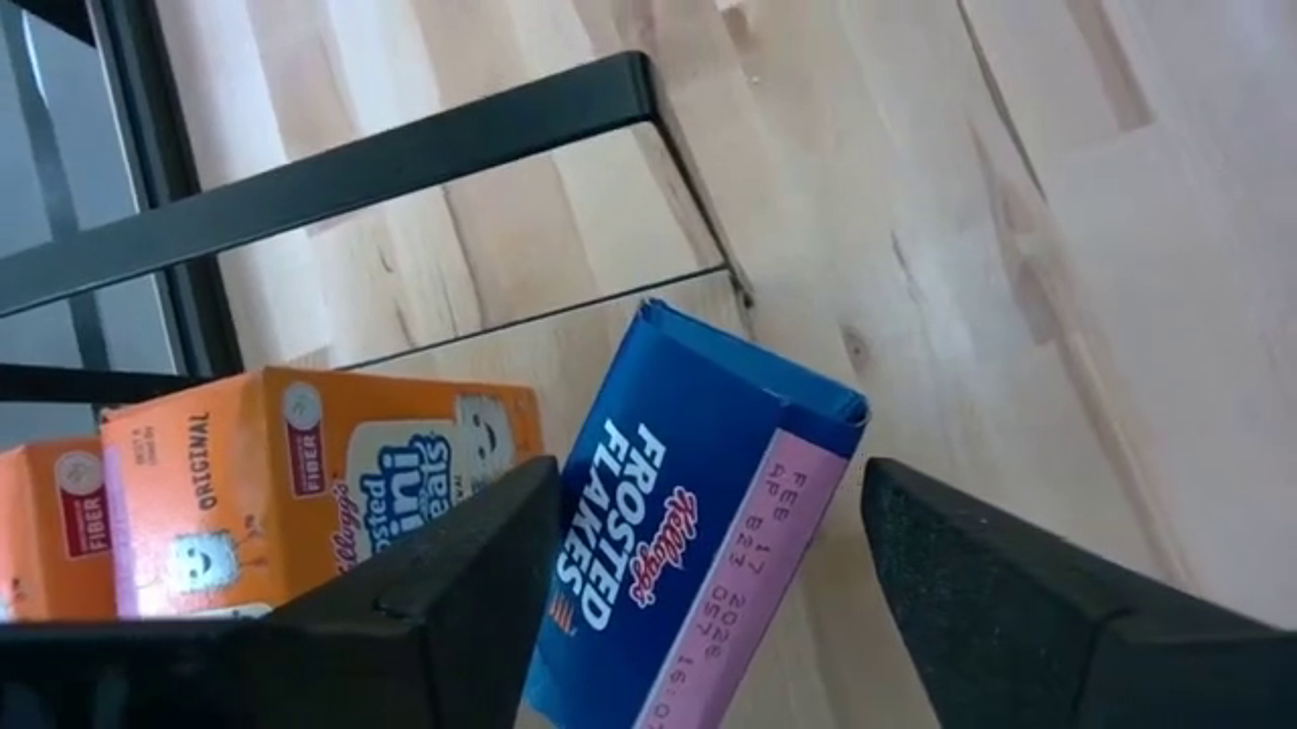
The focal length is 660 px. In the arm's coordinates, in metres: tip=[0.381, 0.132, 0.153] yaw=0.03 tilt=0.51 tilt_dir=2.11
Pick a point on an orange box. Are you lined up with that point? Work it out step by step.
Orange box: at (280, 466)
Going straight down, the gripper lands at: (714, 484)
Gap right in the image ≈ -0.082 m
Gap up in the image ≈ 0.002 m
Image right, in the arm's axes = (cos(yaw), sin(yaw)) = (cos(0.03), sin(0.03)) = (1.000, 0.030)
Image up, in the arm's axes = (-sin(yaw), cos(yaw)) = (-0.030, 1.000)
Move = gap right × image right + gap up × image up = -0.082 × (1.000, 0.030) + 0.002 × (-0.030, 1.000) = (-0.082, 0.000) m
Target = tip + move = (0.381, 0.132) + (-0.082, 0.000) = (0.299, 0.132) m
Distance to move = √((-0.082)² + 0.000²) = 0.082 m
Lined up (within 0.02 m)? 0.082 ≥ 0.02, so no
